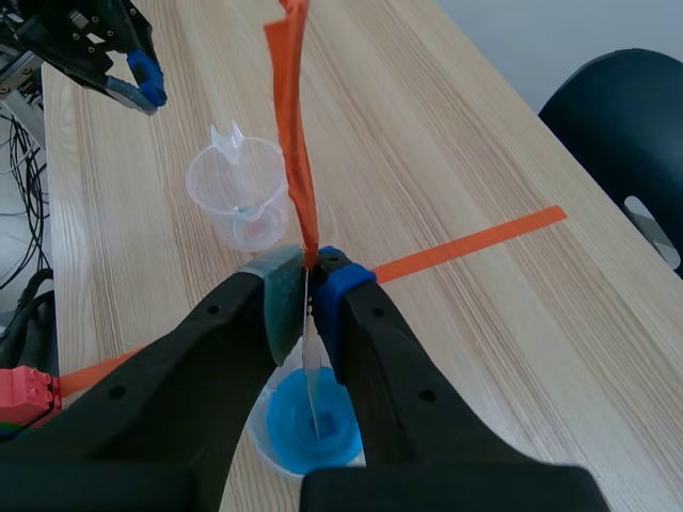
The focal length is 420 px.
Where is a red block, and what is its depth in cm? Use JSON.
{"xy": [27, 396], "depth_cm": 33.1}
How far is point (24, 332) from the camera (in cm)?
60.7
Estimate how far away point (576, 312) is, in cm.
40.7
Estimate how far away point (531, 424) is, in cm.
35.7
